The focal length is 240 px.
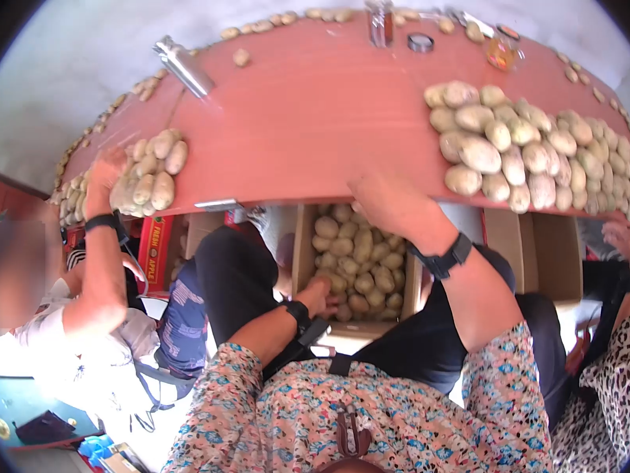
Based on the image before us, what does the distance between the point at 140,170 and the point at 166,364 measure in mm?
503

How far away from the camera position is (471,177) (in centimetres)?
32.0

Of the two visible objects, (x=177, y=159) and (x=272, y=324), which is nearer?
(x=272, y=324)

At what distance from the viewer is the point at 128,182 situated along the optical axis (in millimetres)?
471

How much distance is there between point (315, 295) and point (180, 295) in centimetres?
29.6

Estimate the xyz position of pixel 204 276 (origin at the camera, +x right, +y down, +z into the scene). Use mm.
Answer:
(-193, 66, 387)

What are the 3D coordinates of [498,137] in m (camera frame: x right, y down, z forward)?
(0.273, -0.155, 0.264)

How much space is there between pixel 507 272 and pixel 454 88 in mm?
324

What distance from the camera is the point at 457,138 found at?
0.340 meters

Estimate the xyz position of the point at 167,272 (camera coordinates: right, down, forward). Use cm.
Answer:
(-58.7, 13.5, 82.8)

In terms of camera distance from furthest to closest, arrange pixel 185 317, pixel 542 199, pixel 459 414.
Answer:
pixel 185 317, pixel 542 199, pixel 459 414

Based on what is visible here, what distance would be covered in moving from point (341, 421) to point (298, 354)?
0.685 feet

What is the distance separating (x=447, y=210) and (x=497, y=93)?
1.612 feet

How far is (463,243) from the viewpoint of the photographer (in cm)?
23.8

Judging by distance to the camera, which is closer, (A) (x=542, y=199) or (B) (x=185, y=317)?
(A) (x=542, y=199)

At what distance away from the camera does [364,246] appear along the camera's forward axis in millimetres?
578

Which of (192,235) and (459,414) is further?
(192,235)

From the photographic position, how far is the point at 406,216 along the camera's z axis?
253mm

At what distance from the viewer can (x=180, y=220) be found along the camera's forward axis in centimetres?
89.3

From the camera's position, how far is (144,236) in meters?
0.742

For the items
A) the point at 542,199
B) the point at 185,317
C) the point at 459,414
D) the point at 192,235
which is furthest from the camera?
the point at 192,235

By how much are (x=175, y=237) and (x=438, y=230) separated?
3.074 feet

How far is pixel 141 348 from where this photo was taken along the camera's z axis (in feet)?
1.519
